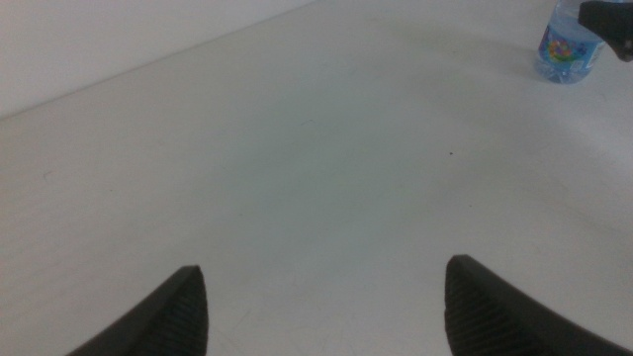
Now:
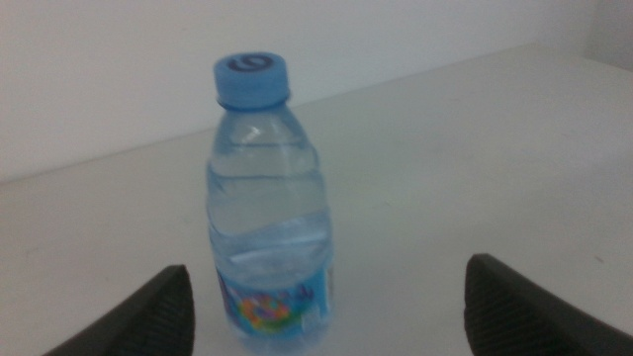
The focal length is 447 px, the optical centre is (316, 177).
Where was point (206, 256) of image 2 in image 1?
[181, 172]
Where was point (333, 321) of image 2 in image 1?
[275, 211]
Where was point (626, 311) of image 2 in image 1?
[463, 189]
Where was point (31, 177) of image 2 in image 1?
[21, 114]
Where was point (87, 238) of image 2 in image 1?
[87, 165]
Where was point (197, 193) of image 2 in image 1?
[165, 120]
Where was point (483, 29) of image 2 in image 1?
out of view
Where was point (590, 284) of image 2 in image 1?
[445, 172]
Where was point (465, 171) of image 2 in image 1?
[375, 88]
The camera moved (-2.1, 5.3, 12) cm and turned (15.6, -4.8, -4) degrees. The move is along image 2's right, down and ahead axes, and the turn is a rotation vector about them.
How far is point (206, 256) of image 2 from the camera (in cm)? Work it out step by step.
Match in image 1: (181, 172)
Lens distortion: small
Without the rotation = (181, 172) rotated by (-15.6, 4.8, 4) degrees = (214, 287)
Shift in y = 287 - 256 = 31 px
Pixels from centre = 287 - 177 = 110 px
Depth = (focal length * move down - pixels from centre * move ahead) / shift = (447 * 5.3 - 110 * 12) / 31 = (2369.1 - 1320) / 31 = 1049.1 / 31 = 33.8 cm
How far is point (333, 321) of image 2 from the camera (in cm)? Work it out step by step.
Match in image 1: (275, 211)
Lens distortion: small
Without the rotation = (275, 211) rotated by (-15.6, 4.8, 4) degrees = (305, 337)
Shift in x = 305 - 333 = -28 px
Pixels from centre = 305 - 316 = -11 px
Depth = (focal length * move right - pixels from centre * move ahead) / shift = (447 * (-2.1) - (-11) * 12) / (-28) = (-938.7 - (-132)) / (-28) = -806.7 / (-28) = 28.8 cm
